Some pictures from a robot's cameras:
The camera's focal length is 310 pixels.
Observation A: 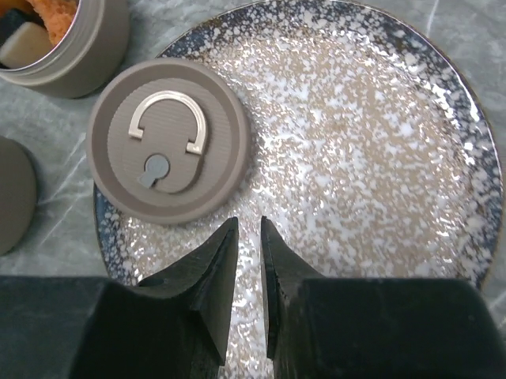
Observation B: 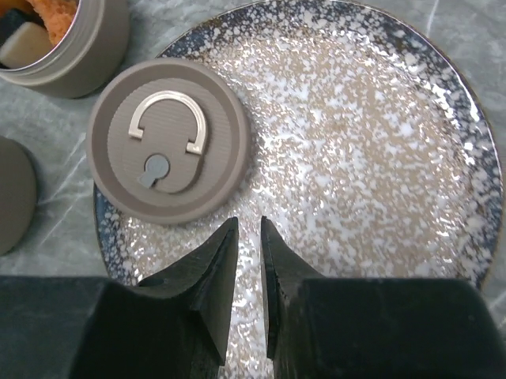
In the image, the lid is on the left.
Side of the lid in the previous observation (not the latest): left.
